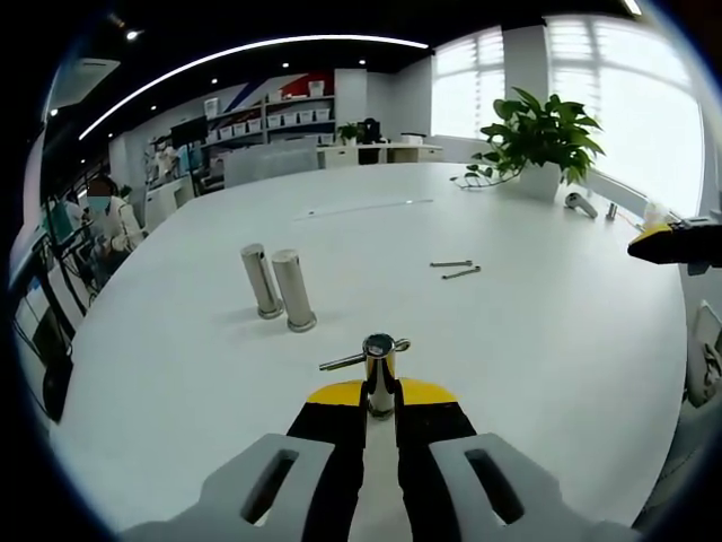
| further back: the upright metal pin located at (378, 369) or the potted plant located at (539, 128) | The potted plant |
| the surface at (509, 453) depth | 0.045 meters |
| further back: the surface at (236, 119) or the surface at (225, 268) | The surface at (236, 119) |
